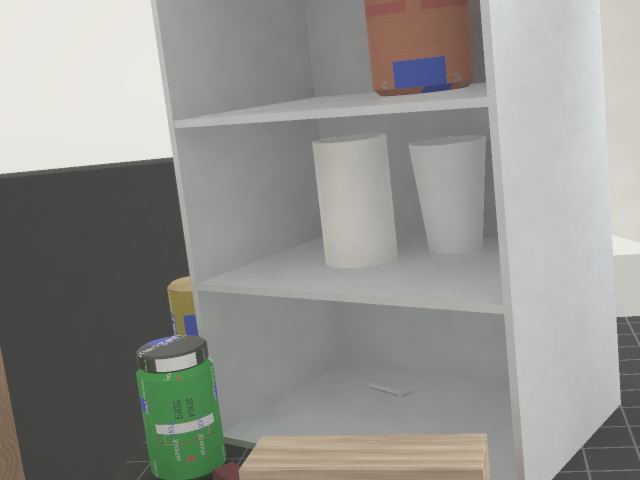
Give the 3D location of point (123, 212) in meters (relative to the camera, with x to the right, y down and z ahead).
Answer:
(-0.542, -0.076, 2.537)

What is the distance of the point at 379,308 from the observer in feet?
3.199

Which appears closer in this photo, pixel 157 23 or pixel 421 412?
pixel 157 23

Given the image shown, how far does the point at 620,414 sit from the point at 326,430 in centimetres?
26.3

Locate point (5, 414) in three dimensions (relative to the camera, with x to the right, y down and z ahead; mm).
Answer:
(-431, 239, 1259)

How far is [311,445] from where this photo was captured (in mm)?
665

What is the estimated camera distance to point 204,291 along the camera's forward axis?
2.744ft

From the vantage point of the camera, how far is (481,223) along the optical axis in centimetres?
83.4

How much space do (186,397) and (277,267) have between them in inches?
6.23

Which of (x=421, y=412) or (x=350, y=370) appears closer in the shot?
(x=421, y=412)

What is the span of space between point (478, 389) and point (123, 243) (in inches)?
71.15

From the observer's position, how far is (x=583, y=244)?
2.475 feet

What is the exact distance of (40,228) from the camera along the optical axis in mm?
2591

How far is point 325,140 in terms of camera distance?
85.0cm

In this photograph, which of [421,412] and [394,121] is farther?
[394,121]

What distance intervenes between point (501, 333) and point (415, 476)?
0.314m

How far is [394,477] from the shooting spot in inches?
24.15
